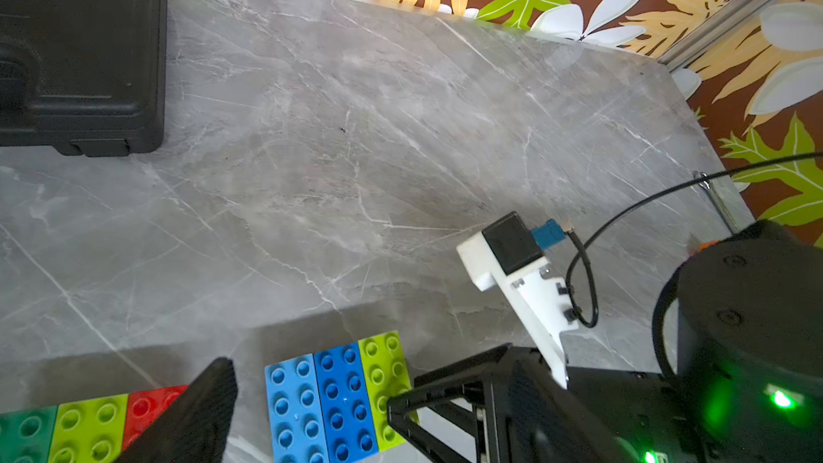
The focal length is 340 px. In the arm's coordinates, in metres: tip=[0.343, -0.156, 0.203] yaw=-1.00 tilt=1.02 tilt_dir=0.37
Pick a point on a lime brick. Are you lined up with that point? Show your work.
Lime brick: pixel (382, 358)
Going straight down, the gripper lands at: (299, 387)
Offset right in the image ≈ 0.057 m
Offset up in the image ≈ 0.017 m
Image right, in the arm's axes = (cos(yaw), sin(yaw)) = (cos(-1.00), sin(-1.00)) = (0.540, -0.841)
Image up, in the arm's axes = (-sin(yaw), cos(yaw)) = (0.841, 0.540)
Move = offset right × image right + offset up × image up = 0.057 × (0.540, -0.841) + 0.017 × (0.841, 0.540) = (0.045, -0.039) m
Goal = tip + move = (0.343, -0.156) + (0.045, -0.039) = (0.388, -0.195) m
Length of the move = √(0.045² + (-0.039)²) = 0.060 m
Lined up (within 0.02 m)? 0.060 ≥ 0.02, so no
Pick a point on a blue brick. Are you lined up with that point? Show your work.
Blue brick: pixel (301, 458)
Going straight down, the gripper lands at: (299, 387)
Offset right in the image ≈ 0.005 m
Offset up in the image ≈ -0.034 m
Image right, in the arm's axes = (cos(yaw), sin(yaw)) = (cos(-1.00), sin(-1.00)) = (0.540, -0.841)
Image up, in the arm's axes = (-sin(yaw), cos(yaw)) = (0.841, 0.540)
Move = offset right × image right + offset up × image up = 0.005 × (0.540, -0.841) + (-0.034) × (0.841, 0.540) = (-0.026, -0.023) m
Goal = tip + move = (0.343, -0.156) + (-0.026, -0.023) = (0.317, -0.179) m
Length of the move = √((-0.026)² + (-0.023)²) = 0.035 m
Lined up (within 0.02 m)? 0.035 ≥ 0.02, so no
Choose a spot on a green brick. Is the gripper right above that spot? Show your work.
Green brick: pixel (86, 441)
Going straight down, the gripper lands at: (299, 387)
Offset right in the image ≈ -0.108 m
Offset up in the image ≈ -0.023 m
Image right, in the arm's axes = (cos(yaw), sin(yaw)) = (cos(-1.00), sin(-1.00)) = (0.540, -0.841)
Image up, in the arm's axes = (-sin(yaw), cos(yaw)) = (0.841, 0.540)
Move = offset right × image right + offset up × image up = -0.108 × (0.540, -0.841) + (-0.023) × (0.841, 0.540) = (-0.078, 0.078) m
Goal = tip + move = (0.343, -0.156) + (-0.078, 0.078) = (0.265, -0.078) m
Length of the move = √((-0.078)² + 0.078²) = 0.110 m
Lined up (within 0.02 m)? 0.110 ≥ 0.02, so no
